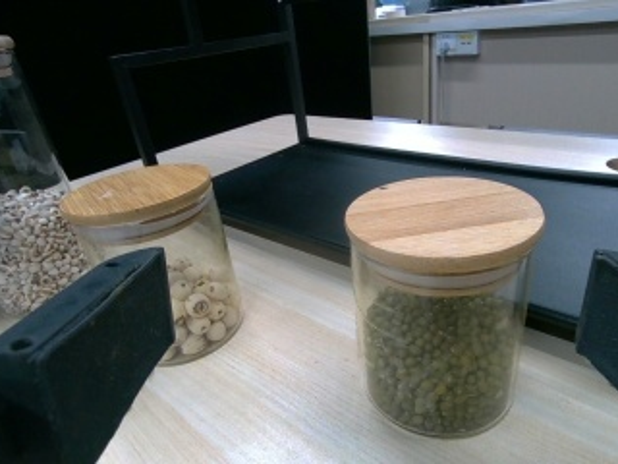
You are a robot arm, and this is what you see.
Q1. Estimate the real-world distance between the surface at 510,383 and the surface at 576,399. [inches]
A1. The distance of the surface at 510,383 from the surface at 576,399 is about 1.4 inches.

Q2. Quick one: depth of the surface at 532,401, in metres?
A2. The distance from the camera to the surface at 532,401 is 0.188 metres.

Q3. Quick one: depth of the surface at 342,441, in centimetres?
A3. Along the camera's viewing axis, the surface at 342,441 is 18.5 centimetres out.

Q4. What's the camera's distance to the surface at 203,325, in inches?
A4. The estimated depth of the surface at 203,325 from the camera is 9.5 inches.

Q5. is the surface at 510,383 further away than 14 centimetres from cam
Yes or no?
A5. yes

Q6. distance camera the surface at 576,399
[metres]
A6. The depth of the surface at 576,399 is 0.186 metres.

